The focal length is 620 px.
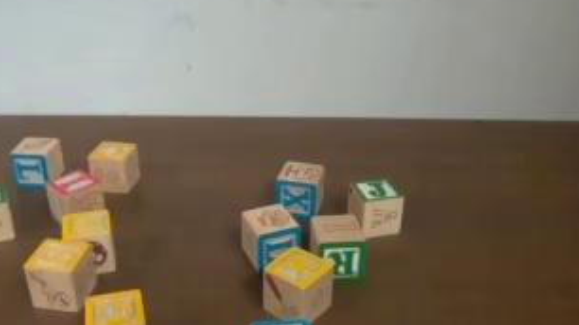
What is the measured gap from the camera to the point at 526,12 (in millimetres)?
591

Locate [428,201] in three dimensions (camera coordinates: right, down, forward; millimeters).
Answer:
(110, 31, 496)

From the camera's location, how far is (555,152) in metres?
0.578

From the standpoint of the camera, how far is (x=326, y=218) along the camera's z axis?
415mm

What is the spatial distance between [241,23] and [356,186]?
0.727 feet

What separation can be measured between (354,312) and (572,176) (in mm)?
272

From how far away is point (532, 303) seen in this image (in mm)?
386

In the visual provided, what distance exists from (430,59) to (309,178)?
21.5 centimetres

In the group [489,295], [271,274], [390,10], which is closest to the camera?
[271,274]

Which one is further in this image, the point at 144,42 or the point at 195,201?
the point at 144,42

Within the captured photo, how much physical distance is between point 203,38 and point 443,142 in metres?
0.252

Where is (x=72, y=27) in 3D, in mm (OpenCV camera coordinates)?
(-212, -132, 595)

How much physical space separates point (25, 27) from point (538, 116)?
521 mm

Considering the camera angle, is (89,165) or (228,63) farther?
(228,63)

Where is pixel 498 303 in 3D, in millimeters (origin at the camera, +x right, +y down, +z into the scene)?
(129, 88, 385)

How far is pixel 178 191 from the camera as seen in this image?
1.640 ft

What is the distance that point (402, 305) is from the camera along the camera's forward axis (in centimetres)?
38.2

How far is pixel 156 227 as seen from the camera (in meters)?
0.453

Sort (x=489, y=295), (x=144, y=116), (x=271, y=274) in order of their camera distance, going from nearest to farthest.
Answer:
(x=271, y=274) → (x=489, y=295) → (x=144, y=116)

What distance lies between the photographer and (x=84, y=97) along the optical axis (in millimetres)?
629

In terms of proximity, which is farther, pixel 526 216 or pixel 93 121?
pixel 93 121

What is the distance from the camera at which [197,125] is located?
61.7 cm

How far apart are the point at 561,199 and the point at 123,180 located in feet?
1.158
